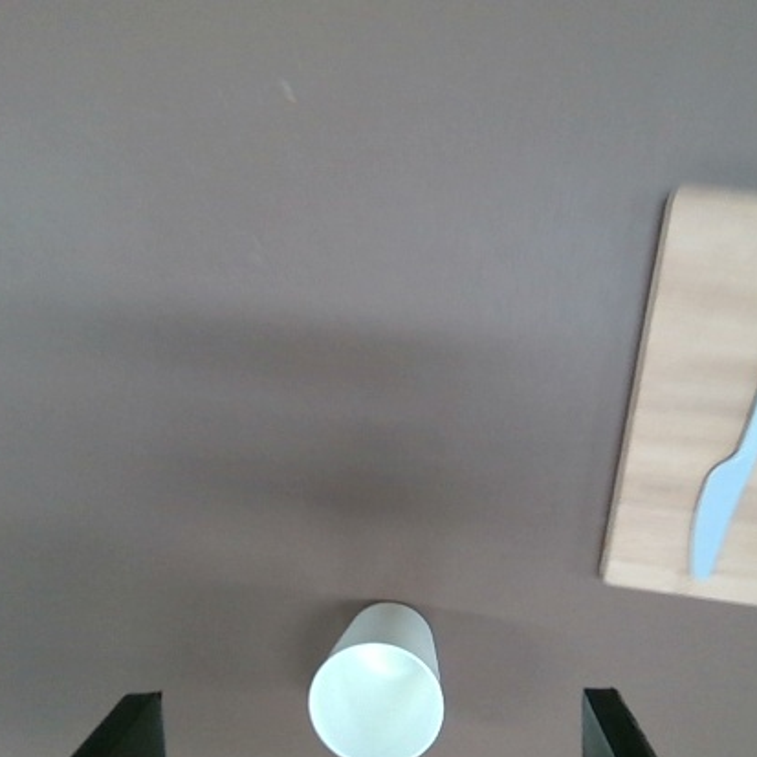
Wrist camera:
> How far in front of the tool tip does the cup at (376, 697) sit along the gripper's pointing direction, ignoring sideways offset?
Approximately 284 millimeters.
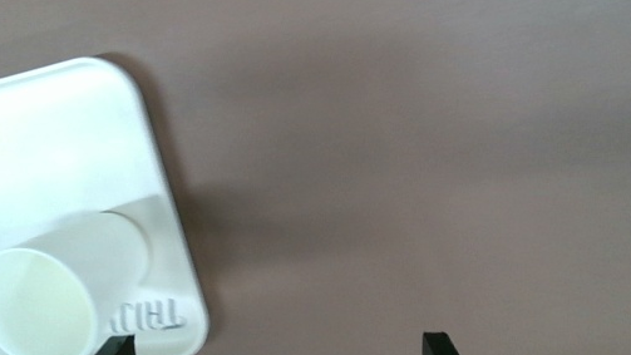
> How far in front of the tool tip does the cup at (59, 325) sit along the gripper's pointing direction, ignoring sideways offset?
Approximately 120 millimeters.
